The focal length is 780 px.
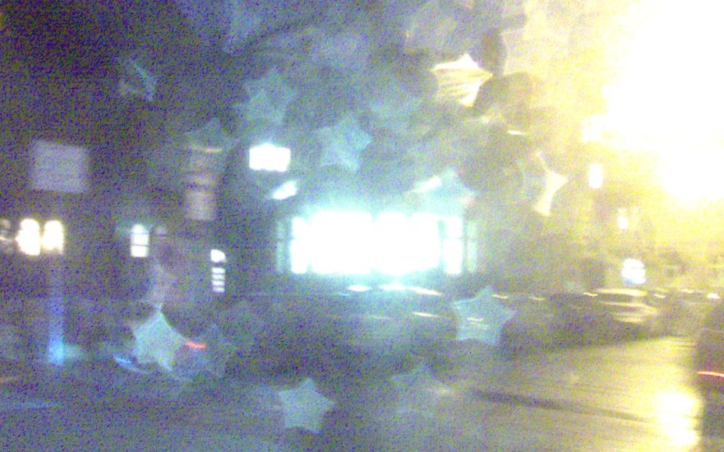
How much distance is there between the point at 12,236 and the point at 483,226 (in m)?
19.8

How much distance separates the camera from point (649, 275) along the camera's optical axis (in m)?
60.6

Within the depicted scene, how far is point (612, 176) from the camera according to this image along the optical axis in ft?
207

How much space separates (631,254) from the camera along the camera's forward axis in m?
61.4

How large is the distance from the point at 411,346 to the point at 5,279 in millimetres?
21343

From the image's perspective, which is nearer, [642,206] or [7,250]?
[7,250]

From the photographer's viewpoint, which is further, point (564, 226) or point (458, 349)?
point (564, 226)

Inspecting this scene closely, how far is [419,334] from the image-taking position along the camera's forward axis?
13.8 meters

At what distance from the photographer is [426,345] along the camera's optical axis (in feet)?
46.5

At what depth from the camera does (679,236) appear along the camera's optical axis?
57.3m

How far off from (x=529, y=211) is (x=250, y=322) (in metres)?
33.1

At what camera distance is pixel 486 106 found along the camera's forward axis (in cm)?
4882

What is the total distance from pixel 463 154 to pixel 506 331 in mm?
27430

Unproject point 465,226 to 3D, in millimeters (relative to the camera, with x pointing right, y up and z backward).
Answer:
(4194, -59, -34198)

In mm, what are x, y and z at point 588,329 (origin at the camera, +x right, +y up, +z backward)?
(5946, -2730, -22461)

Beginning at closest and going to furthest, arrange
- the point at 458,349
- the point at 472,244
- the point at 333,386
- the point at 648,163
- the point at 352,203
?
the point at 333,386
the point at 458,349
the point at 352,203
the point at 472,244
the point at 648,163

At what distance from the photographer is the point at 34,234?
3009 cm

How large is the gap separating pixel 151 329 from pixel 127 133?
7.93 meters

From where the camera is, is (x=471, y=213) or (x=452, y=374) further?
(x=471, y=213)

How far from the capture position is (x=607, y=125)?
64114 mm

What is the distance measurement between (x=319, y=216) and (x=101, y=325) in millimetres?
20559

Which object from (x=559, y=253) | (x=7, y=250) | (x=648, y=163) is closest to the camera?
(x=7, y=250)

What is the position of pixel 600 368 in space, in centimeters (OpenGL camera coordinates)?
(433, -260, -1553)
